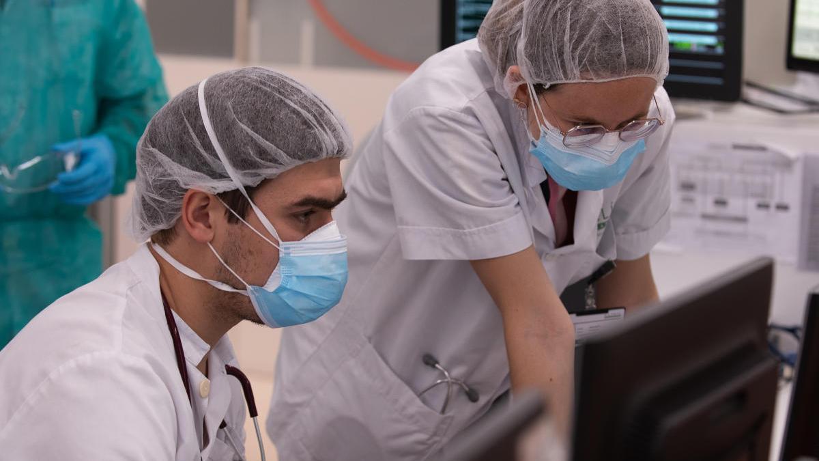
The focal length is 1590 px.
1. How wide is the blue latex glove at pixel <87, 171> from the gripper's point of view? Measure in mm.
114 mm.
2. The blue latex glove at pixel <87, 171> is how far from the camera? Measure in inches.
98.1 in.
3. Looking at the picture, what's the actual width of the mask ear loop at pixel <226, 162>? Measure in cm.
0.8 cm.
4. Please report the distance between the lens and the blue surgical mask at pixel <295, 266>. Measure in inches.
69.4 in.
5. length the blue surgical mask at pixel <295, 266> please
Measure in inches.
11.5 in.
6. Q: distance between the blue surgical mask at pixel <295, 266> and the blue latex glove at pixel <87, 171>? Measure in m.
0.830 m.
